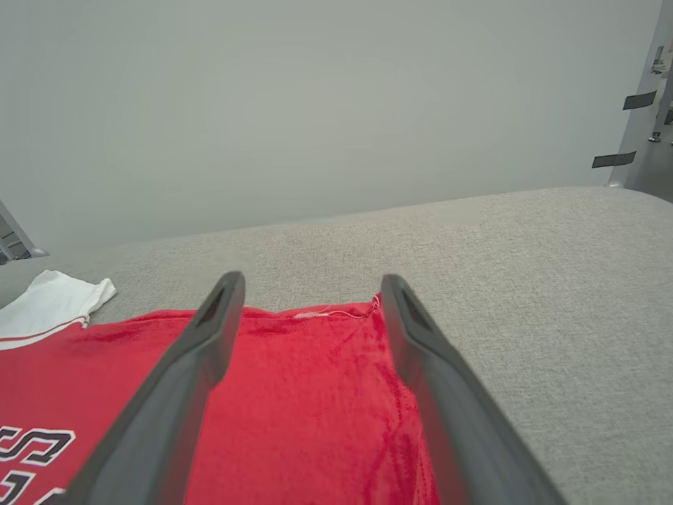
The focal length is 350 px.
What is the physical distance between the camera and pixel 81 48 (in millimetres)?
481

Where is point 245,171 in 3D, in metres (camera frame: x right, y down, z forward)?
(-0.165, -0.146, 0.606)

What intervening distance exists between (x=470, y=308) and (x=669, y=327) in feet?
0.394

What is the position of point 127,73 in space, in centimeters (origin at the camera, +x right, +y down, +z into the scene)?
(-32.9, -28.5, 50.5)

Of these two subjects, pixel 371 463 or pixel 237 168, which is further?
pixel 237 168

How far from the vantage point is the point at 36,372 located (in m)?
0.243

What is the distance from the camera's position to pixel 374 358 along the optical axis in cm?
22.4

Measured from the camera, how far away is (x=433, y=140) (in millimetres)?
576

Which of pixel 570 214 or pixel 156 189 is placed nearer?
pixel 570 214

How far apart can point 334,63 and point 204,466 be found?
51.7cm

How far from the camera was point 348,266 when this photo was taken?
317 millimetres

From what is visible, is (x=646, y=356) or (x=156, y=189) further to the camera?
(x=156, y=189)

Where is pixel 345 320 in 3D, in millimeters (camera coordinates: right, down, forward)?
(7, 50, 255)

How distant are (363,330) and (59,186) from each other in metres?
0.709

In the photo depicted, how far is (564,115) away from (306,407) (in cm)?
59.1

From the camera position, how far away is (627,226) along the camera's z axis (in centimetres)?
33.2

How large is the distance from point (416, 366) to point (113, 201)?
73.8 cm

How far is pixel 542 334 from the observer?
236mm

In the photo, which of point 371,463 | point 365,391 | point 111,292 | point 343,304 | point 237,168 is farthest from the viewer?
point 237,168

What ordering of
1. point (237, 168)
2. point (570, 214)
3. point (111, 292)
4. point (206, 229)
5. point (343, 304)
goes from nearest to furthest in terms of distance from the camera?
1. point (343, 304)
2. point (111, 292)
3. point (570, 214)
4. point (237, 168)
5. point (206, 229)

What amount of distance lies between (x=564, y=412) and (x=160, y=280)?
338 mm

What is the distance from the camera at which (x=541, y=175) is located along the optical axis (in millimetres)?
614

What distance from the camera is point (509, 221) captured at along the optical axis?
0.357m
